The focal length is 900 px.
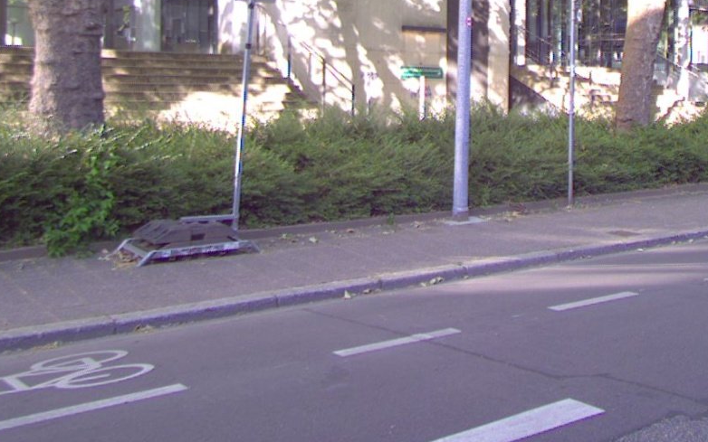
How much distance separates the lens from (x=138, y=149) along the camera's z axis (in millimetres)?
8699

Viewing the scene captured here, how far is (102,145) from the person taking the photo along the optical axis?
844 cm

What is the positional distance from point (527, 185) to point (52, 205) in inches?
231

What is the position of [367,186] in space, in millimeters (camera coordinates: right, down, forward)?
(155, -373, 10055)

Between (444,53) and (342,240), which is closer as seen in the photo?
(342,240)

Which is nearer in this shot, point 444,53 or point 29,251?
point 29,251

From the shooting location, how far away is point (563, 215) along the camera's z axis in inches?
424

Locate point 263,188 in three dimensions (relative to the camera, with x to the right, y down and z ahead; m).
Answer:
(-0.90, -0.33, 9.26)

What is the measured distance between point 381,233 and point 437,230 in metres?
0.72

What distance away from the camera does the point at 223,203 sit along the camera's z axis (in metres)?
9.16

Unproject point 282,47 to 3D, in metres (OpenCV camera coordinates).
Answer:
(-1.53, -3.56, 19.08)

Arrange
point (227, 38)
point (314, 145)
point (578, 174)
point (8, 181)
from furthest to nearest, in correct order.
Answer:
point (227, 38) → point (578, 174) → point (314, 145) → point (8, 181)

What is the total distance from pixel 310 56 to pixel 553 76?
7249 millimetres

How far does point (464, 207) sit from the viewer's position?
10510 mm

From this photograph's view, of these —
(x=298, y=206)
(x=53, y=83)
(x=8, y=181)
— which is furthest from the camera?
(x=298, y=206)

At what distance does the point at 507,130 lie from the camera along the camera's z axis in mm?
12595

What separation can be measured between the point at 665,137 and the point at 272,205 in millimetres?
6961

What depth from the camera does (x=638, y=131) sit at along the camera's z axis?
13311mm

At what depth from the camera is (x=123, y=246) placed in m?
8.39

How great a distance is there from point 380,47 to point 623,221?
400 inches

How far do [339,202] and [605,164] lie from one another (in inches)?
171

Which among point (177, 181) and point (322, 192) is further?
point (322, 192)

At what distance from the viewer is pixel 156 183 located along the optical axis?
343 inches
